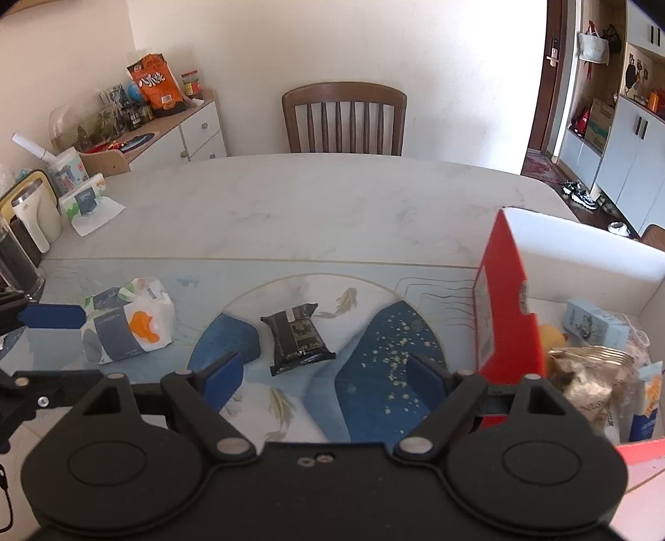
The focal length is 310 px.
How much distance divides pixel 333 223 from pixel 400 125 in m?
0.802

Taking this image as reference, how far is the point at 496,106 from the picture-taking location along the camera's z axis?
3.042ft

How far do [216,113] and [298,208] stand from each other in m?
0.932

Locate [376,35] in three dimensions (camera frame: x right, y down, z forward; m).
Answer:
(0.178, -0.877, 0.815)

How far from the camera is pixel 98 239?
17.71 inches

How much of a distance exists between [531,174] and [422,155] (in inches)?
63.68

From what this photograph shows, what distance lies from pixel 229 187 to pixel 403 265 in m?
0.337

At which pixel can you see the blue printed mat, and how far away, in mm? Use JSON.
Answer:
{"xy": [374, 371], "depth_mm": 268}

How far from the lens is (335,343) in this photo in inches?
11.42

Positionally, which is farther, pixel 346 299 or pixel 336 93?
pixel 336 93

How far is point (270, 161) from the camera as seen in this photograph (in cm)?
56.1

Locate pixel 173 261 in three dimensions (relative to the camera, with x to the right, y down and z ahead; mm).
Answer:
(-206, -32, 386)

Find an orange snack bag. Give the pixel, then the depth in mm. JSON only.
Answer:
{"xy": [156, 85], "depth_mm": 809}

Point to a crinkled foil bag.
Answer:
[590,371]

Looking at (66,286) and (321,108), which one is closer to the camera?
(66,286)

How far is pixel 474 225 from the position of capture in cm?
40.0

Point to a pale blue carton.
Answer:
(592, 323)

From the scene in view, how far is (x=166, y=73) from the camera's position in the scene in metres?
0.767

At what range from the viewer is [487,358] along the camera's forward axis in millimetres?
236

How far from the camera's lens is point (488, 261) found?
268 mm

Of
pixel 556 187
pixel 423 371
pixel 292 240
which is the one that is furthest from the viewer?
pixel 556 187
